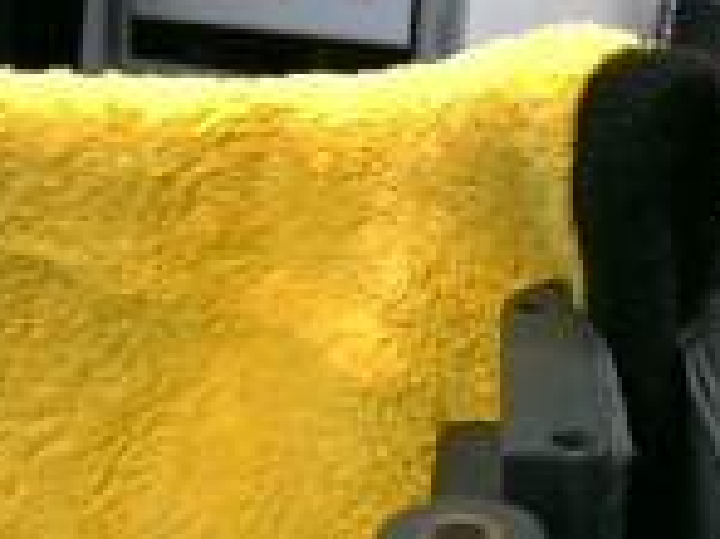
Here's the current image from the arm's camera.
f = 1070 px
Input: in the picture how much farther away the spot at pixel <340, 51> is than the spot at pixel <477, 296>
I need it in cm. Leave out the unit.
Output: 142.3
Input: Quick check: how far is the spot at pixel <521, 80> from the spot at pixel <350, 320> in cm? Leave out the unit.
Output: 4.3
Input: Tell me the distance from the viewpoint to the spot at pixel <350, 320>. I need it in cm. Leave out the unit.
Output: 14.5
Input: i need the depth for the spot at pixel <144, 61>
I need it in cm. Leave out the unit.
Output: 175.9
